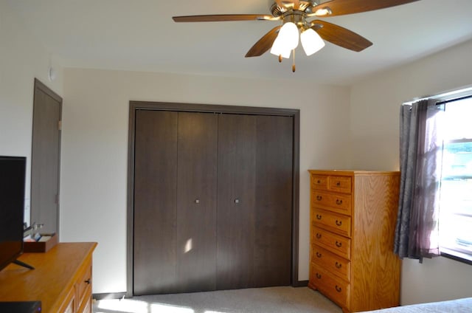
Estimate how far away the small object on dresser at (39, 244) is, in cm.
169.2
